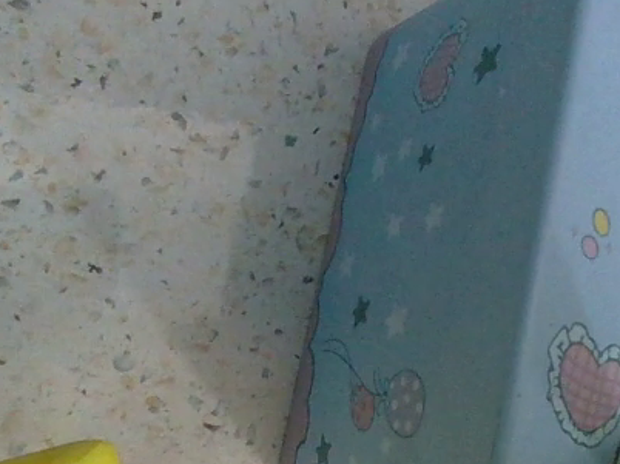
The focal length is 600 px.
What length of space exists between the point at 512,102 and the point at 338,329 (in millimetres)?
62

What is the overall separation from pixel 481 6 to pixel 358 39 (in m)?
0.049

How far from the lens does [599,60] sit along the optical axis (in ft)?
0.272

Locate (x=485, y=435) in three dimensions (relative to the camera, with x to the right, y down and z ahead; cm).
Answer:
(2.4, 2.8, 7.9)

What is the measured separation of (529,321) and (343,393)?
2.05 inches

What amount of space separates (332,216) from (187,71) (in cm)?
4.6

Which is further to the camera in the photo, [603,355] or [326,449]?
[326,449]

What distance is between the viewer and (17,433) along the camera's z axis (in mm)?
123

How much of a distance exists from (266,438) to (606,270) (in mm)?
90

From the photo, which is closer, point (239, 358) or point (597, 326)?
point (597, 326)

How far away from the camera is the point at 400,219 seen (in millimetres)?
116

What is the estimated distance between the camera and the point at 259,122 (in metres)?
0.142

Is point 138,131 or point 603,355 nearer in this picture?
point 603,355

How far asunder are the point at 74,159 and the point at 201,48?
3.6 cm

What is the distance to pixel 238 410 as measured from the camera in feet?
0.457

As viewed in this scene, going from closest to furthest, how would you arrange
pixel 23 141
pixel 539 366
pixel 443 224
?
1. pixel 539 366
2. pixel 443 224
3. pixel 23 141

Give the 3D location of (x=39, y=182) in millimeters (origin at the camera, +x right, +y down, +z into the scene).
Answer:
(-53, -10, 125)

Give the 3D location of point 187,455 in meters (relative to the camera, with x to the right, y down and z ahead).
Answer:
(-0.027, 0.050, 0.135)

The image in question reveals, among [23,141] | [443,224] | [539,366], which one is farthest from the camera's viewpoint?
[23,141]

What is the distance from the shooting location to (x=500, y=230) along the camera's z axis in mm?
87

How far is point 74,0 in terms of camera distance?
5.02 inches

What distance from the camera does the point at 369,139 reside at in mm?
139

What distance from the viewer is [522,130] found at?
8.8 centimetres
